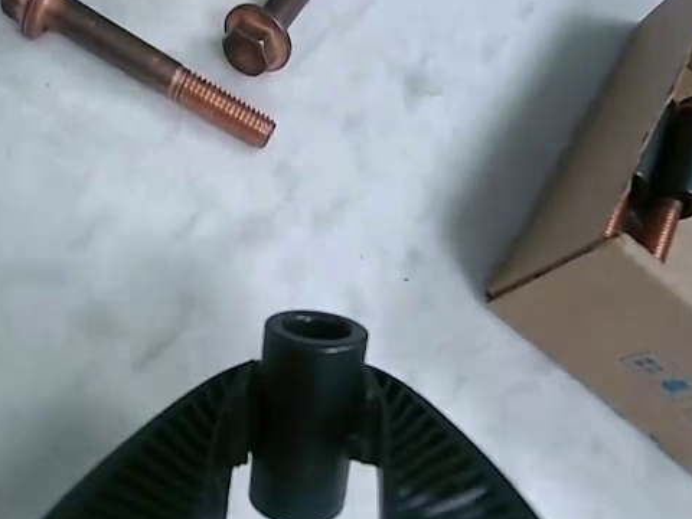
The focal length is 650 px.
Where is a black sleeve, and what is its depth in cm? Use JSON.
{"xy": [310, 418], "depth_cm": 11.5}
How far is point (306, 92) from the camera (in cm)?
18.8
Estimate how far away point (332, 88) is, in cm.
19.1
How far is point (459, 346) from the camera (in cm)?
17.8
